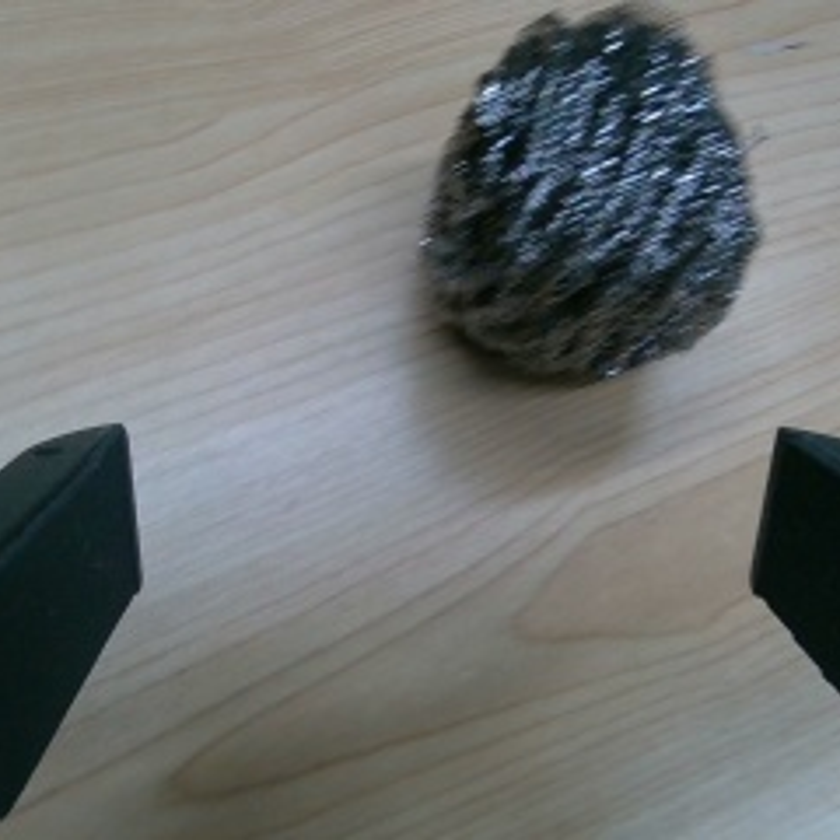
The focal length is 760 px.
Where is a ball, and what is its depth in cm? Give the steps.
Location: (593, 197)
Endpoints: (456, 125), (744, 269)
Apparent size = √((744 - 456)² + (269 - 125)²) = 322 px
Actual size ≈ 5.4 cm
Distance = focal length · actual size / apparent size = 760 · 5.4 / 322 = 12.7 cm
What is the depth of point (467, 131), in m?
0.125
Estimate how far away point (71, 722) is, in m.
0.118
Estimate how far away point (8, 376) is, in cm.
14.4
